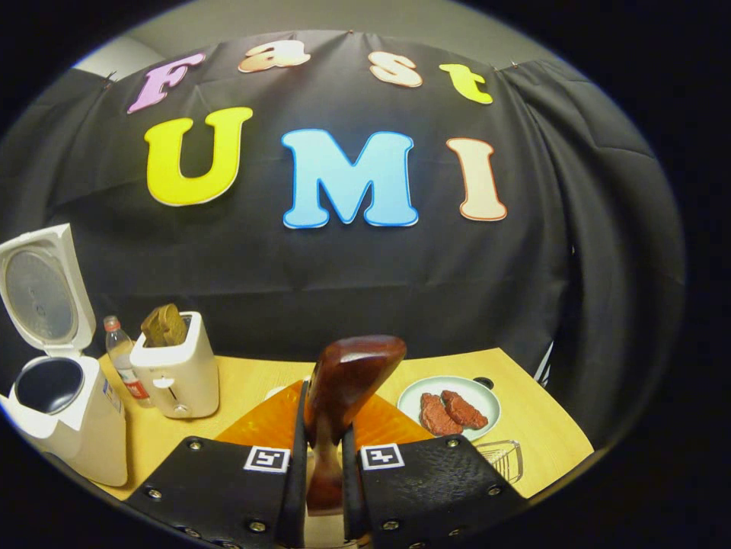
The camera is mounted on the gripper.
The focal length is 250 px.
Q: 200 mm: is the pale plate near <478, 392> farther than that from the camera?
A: yes
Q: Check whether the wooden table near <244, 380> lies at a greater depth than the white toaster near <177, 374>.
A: yes
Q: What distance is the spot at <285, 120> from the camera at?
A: It's 491 mm away.
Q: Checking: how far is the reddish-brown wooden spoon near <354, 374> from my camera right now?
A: Approximately 72 mm.
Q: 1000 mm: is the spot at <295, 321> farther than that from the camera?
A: no
